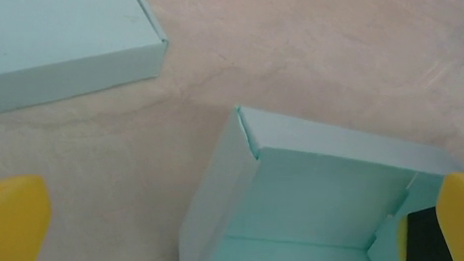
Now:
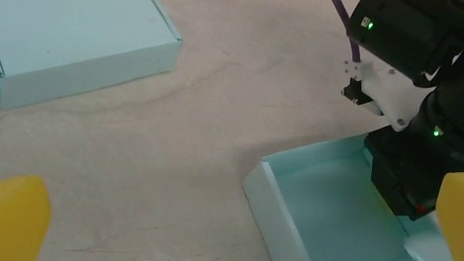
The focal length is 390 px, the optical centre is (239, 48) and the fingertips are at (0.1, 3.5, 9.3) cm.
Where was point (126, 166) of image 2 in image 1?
[95, 190]
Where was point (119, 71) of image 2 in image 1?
[93, 77]
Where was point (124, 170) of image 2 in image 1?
[92, 194]
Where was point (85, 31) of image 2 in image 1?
[53, 30]
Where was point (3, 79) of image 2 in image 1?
out of view
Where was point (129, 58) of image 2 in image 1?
[104, 62]
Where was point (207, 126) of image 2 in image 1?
[196, 140]
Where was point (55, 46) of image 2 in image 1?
[15, 48]
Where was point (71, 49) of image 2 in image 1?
[34, 51]
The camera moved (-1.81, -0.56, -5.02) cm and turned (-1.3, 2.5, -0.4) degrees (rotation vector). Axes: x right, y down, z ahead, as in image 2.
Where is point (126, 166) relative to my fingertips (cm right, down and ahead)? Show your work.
Match in image 1: (95, 190)
Lens distortion: small
With the camera's turn undone = (95, 190) rotated by (1.3, -2.5, 0.4) degrees = (76, 181)
Disparity in x = 76 − 126 = -50 px
Pixels from centre = 76 − 239 = -163 px
Depth = (focal length × move right − pixels from centre × move ahead) ÷ disparity = (390 × (-1.81) − (-163) × (-5.02)) ÷ (-50) = (-705.9 − 818.26) ÷ (-50) = -1524.16 ÷ (-50) = 30.5 cm
Right of the camera = (x − centre x) × depth ÷ focal length = (126 − 239) × 30.5 ÷ 390 = -8.8 cm
Down from the camera = (y − centre y) × depth ÷ focal length = (166 − 48) × 30.5 ÷ 390 = 9.2 cm
Offset = (right, down, depth) − fingertips = (-8.8, 9.2, 30.5) − (0.1, 3.5, 9.3) = (-8.9, 5.7, 21.2) cm
Between the fingers? no
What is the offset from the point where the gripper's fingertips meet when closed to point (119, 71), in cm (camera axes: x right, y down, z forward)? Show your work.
Match in image 1: (93, 77)
Lens distortion: small
With the camera's turn undone = (93, 77) rotated by (1.3, -2.5, 0.4) degrees = (73, 67)
Disparity in x = 73 − 119 = -46 px
Pixels from centre = 73 − 239 = -166 px
Depth = (focal length × move right − pixels from centre × move ahead) ÷ disparity = (390 × (-1.81) − (-166) × (-5.02)) ÷ (-46) = (-705.9 − 833.32) ÷ (-46) = -1539.22 ÷ (-46) = 33.5 cm
Right of the camera = (x − centre x) × depth ÷ focal length = (119 − 239) × 33.5 ÷ 390 = -10.3 cm
Down from the camera = (y − centre y) × depth ÷ focal length = (71 − 48) × 33.5 ÷ 390 = 2.0 cm
Offset = (right, down, depth) − fingertips = (-10.3, 2.0, 33.5) − (0.1, 3.5, 9.3) = (-10.4, -1.5, 24.2) cm
Between the fingers? no
